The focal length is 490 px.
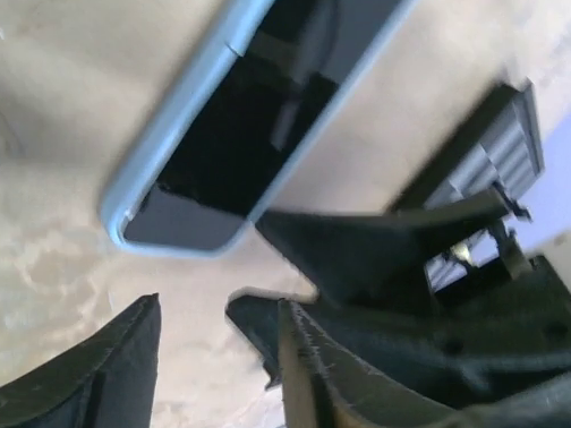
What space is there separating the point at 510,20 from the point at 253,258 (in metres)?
0.218

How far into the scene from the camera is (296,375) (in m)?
0.091

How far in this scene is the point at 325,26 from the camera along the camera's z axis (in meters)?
0.178

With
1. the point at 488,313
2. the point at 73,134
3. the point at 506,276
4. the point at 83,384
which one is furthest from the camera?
the point at 506,276

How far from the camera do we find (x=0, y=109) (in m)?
0.125

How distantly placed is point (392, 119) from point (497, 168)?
0.681 feet

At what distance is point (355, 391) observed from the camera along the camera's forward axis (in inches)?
3.06

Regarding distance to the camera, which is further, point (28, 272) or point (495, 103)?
point (495, 103)

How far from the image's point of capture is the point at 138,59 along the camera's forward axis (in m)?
0.146

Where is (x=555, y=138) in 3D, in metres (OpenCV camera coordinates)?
(0.338, -0.095, 0.642)

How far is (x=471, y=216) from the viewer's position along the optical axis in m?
0.238

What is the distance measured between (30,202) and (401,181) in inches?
10.99

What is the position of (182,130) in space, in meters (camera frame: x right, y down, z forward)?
(-0.035, -0.028, 0.162)

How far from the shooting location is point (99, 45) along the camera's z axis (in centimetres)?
13.4

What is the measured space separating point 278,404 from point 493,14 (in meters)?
0.486

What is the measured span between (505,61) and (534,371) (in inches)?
10.24

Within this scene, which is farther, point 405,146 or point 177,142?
point 405,146

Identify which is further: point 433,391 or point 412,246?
point 412,246

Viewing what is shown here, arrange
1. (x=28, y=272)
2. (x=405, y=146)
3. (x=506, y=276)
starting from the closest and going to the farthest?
1. (x=28, y=272)
2. (x=506, y=276)
3. (x=405, y=146)

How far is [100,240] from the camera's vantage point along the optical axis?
0.609 ft

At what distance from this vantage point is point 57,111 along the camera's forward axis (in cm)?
13.8

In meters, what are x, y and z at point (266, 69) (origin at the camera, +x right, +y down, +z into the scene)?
(-0.007, -0.050, 0.170)

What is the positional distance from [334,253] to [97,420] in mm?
183
